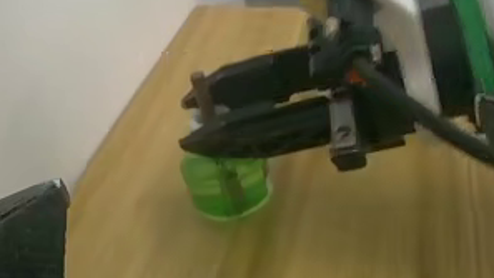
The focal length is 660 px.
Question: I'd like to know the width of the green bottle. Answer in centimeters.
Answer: 4.3 cm

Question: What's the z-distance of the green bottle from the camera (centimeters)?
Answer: 32.4 cm

